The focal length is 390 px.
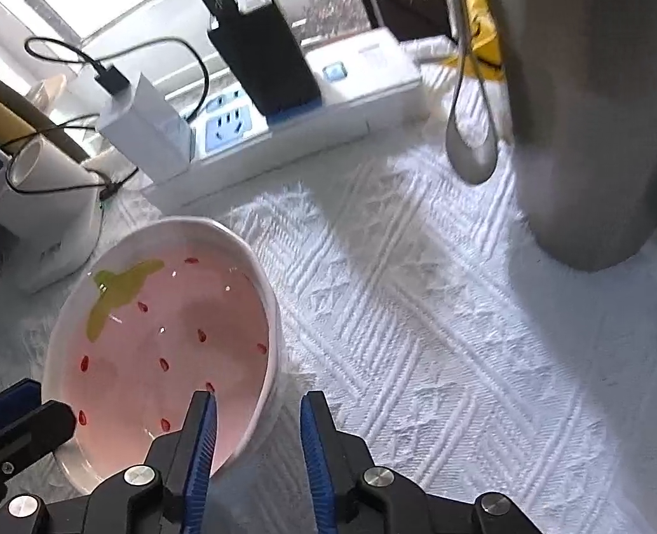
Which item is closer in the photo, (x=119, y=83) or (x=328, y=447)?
(x=328, y=447)

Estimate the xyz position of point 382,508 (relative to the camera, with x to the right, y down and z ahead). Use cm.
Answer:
(1.3, 4.9, 6.9)

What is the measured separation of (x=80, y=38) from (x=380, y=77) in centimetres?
199.2

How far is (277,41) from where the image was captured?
0.558 feet

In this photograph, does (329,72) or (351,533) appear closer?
(351,533)

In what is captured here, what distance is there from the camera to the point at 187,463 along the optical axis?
77 mm

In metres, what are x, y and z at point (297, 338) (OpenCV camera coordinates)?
(-0.014, 0.033, 0.177)

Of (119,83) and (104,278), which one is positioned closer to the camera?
(104,278)

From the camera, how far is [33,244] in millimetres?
260

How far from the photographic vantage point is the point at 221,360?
17.6 cm

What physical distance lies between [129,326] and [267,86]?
0.145 m

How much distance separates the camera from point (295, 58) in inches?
7.12

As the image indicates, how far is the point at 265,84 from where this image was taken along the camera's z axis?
0.626ft

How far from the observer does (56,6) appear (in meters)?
1.210

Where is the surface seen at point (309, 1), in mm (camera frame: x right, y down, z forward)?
(-25, -1061, 1307)

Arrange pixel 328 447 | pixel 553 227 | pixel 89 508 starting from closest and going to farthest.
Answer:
pixel 89 508 < pixel 328 447 < pixel 553 227

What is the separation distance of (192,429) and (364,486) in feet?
0.153

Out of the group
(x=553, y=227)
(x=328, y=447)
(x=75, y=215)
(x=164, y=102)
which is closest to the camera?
(x=328, y=447)

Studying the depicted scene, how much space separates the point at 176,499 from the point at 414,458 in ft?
0.332

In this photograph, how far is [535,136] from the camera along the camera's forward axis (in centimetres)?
11.6

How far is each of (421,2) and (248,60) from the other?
211 mm

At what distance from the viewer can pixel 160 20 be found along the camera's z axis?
140.3cm

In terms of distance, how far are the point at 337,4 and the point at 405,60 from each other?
1316 mm
